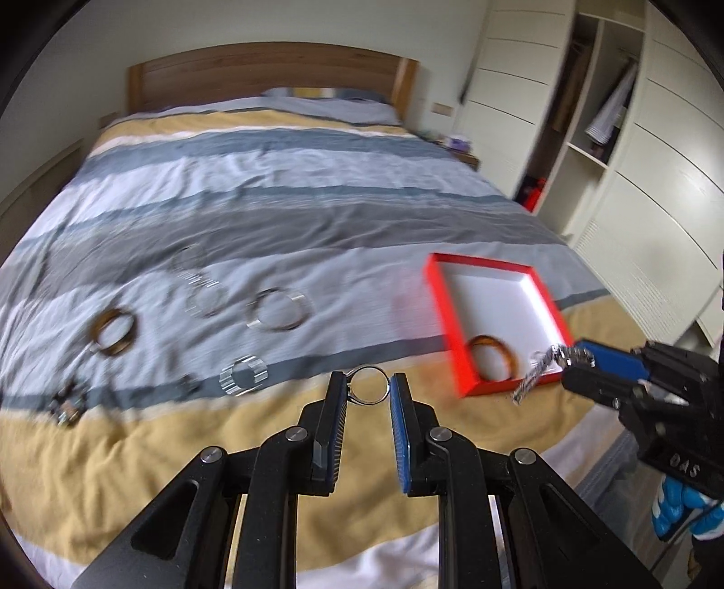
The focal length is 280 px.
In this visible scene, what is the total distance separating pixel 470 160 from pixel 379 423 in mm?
1958

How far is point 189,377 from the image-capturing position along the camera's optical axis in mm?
235

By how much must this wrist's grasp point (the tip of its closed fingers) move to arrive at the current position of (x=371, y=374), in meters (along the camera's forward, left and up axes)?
(0.154, -0.004, -0.034)

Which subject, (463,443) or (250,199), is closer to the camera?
(463,443)

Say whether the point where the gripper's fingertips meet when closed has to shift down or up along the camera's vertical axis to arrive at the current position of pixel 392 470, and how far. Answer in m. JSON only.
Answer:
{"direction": "down", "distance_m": 0.106}

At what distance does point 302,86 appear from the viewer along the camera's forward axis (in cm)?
125.3

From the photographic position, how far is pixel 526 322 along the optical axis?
39.5cm

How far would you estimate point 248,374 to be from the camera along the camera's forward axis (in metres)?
0.25

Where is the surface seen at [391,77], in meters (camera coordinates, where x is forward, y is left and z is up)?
(1.358, -0.149, 1.512)

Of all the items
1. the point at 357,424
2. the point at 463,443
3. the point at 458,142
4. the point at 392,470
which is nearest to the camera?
the point at 463,443

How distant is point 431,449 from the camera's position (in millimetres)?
75

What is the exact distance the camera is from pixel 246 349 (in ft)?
0.89

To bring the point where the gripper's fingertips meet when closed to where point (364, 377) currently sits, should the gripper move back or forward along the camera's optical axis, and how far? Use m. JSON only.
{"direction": "forward", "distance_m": 0.151}

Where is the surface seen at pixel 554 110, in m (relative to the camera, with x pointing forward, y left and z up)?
(1.033, -1.082, 1.151)

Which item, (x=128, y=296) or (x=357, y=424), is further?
(x=128, y=296)

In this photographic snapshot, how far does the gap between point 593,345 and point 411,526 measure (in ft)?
0.66

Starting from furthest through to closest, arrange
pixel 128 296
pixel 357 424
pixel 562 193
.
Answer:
1. pixel 562 193
2. pixel 128 296
3. pixel 357 424

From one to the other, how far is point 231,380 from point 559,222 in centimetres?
206.3

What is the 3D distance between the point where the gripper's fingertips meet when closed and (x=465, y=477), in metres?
0.08

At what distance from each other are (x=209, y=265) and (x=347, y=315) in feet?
0.69

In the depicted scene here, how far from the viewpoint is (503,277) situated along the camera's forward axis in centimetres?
44.5

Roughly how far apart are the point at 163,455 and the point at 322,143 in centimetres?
99.8

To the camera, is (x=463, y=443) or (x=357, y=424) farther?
(x=357, y=424)

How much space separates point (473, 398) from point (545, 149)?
1.77 metres

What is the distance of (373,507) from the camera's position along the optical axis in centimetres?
18.8

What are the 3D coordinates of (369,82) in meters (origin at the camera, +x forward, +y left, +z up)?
(1.349, -0.007, 1.442)

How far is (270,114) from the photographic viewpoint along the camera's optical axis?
102.6 centimetres
